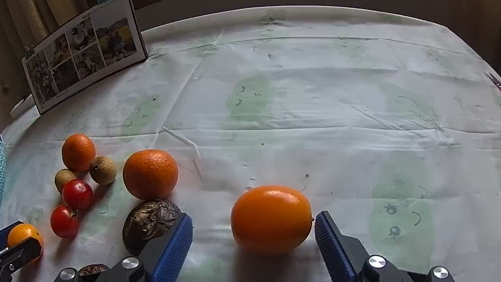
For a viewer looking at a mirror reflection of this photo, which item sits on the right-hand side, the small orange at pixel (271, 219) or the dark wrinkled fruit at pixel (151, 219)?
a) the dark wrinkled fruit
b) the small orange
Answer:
a
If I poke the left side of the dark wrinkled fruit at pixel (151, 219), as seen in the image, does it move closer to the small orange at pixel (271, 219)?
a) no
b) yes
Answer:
b
